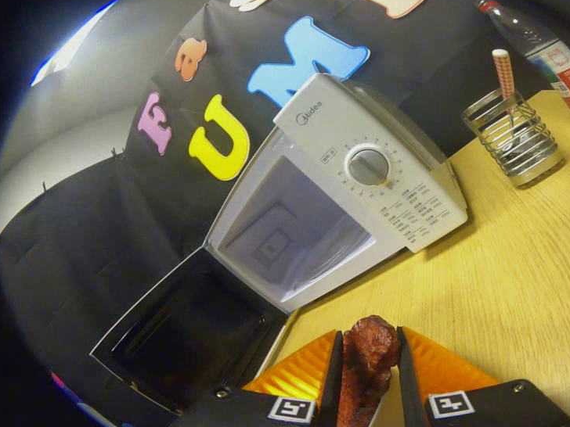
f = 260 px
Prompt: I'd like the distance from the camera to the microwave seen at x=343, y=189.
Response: ~26.9 centimeters

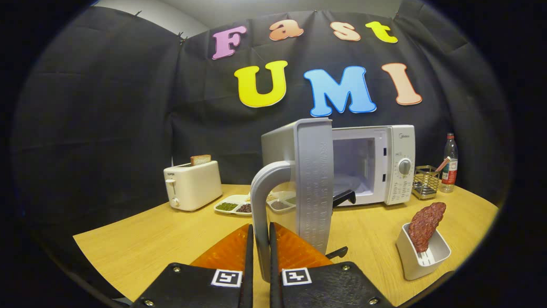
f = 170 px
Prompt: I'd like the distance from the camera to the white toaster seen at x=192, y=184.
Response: ~50.1 centimeters

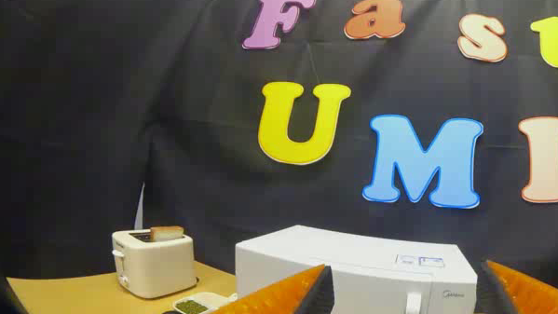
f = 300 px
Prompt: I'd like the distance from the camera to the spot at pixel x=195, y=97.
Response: ~114.4 centimeters

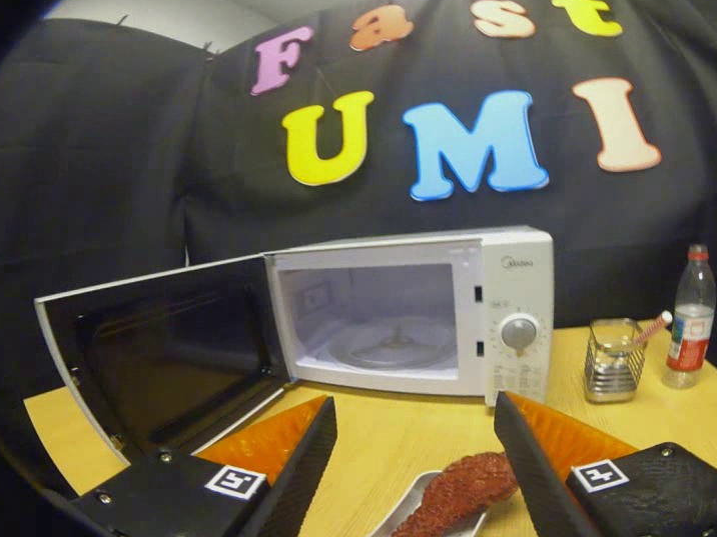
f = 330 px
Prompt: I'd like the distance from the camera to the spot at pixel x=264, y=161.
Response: ~97.0 centimeters

